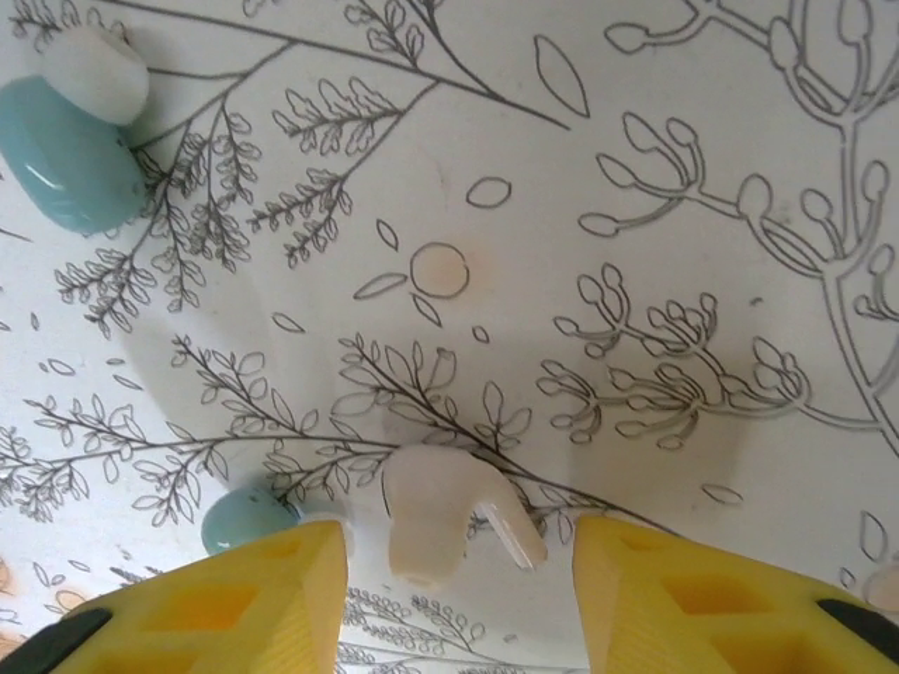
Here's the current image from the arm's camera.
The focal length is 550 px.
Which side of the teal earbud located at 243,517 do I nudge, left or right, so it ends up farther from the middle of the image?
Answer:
Right
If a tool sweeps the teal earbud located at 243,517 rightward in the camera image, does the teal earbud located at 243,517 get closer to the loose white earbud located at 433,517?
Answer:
Yes
